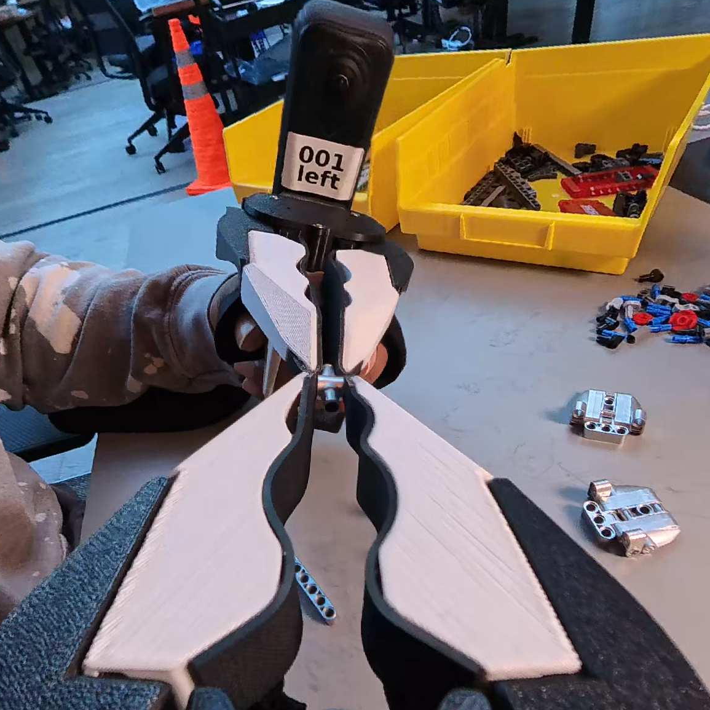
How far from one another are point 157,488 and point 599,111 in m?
0.682

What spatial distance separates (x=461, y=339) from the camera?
40.3 centimetres

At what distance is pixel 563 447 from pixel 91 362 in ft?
1.101

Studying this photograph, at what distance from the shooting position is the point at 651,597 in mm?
223

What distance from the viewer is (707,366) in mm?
338

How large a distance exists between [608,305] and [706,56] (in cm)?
33.5

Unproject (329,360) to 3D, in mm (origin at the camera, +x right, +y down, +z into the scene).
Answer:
(-9, 4, 171)

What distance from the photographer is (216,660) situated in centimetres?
5.8

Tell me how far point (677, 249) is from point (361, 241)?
1.107 ft

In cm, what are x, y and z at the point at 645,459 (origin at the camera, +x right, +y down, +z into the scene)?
(16.7, 6.4, 28.6)

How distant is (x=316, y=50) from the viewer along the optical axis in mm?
240

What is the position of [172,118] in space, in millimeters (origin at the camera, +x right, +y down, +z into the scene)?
(-1183, -1454, 3428)

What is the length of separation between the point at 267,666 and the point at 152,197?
3.254m

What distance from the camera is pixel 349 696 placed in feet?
0.669

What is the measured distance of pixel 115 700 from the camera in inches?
2.08

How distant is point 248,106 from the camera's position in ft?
8.981

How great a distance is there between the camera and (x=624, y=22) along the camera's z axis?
4.164 metres
